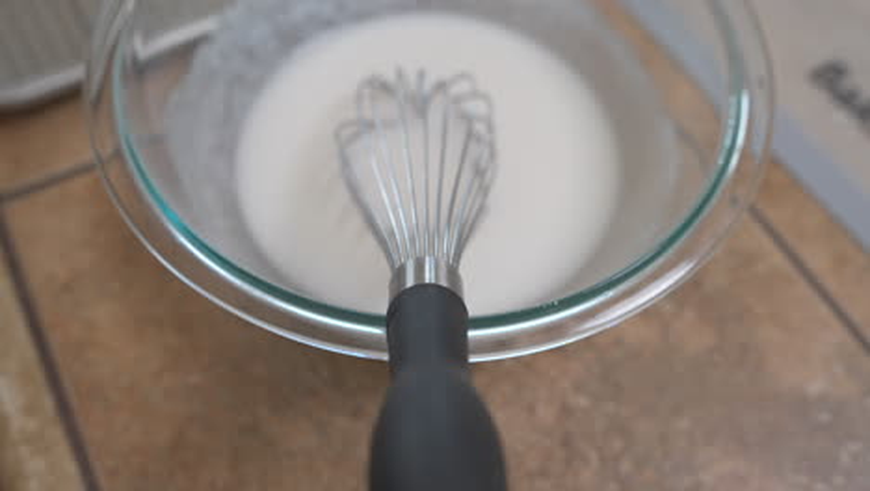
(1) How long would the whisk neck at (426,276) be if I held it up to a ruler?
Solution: 0.9 inches
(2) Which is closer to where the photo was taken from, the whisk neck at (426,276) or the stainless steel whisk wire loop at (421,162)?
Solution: the whisk neck
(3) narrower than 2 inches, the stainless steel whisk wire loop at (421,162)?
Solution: no
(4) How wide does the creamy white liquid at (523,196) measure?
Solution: 6.8 inches
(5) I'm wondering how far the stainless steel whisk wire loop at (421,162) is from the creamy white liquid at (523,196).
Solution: 1.9 inches
